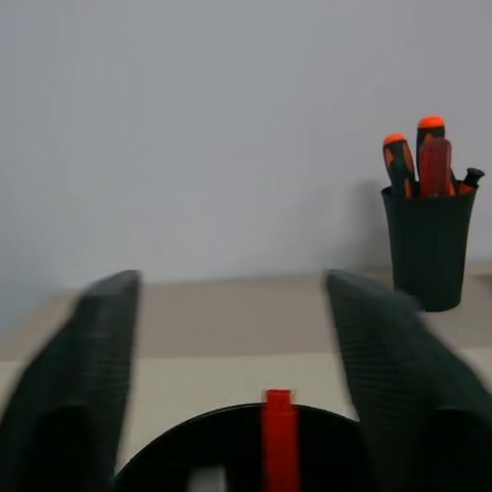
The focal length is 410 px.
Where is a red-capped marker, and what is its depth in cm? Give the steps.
Position in the image: (278, 441)
Opposite edges: (263, 441), (297, 440)
Size in pixels = √((297 − 263)² + (441 − 440)²) = 34 px
Real size ≈ 1.2 cm
Distance from the camera = focal length × real size / size in pixels = 410 × 1.2 / 34 = 14.5 cm
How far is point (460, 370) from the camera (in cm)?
6.4
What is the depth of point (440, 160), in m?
0.360
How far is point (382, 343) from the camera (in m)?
0.072
